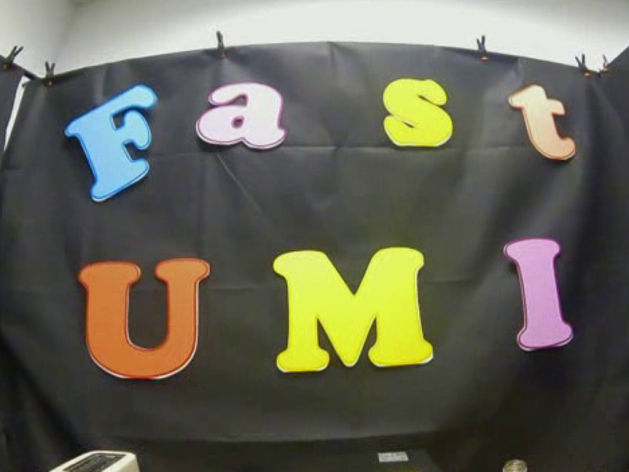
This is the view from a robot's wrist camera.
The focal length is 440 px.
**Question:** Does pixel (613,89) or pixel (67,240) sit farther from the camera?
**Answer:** pixel (613,89)

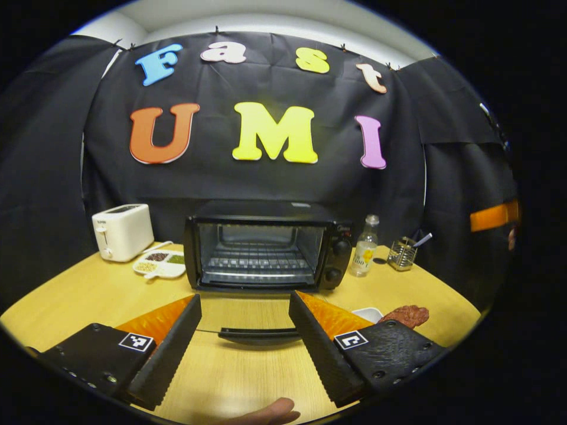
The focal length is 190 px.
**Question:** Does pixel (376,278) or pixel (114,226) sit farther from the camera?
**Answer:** pixel (376,278)

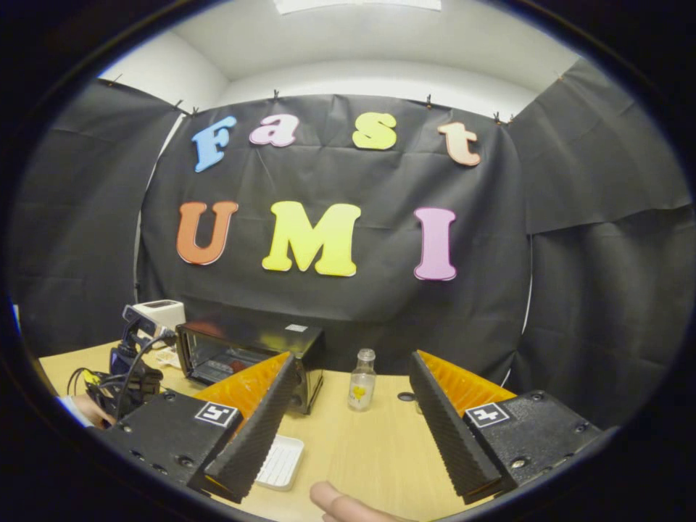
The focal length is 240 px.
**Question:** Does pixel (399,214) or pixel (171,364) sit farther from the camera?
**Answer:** pixel (399,214)

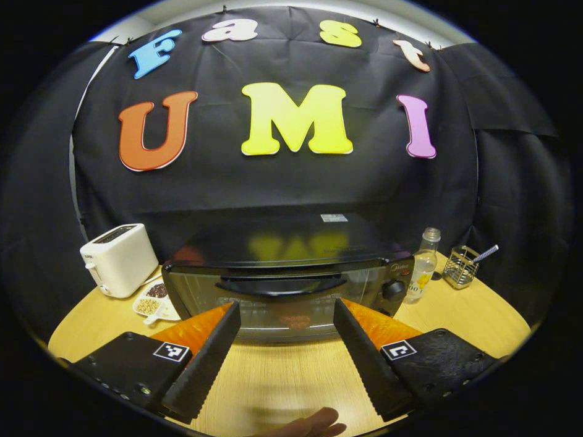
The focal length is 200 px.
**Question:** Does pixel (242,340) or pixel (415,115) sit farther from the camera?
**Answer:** pixel (415,115)

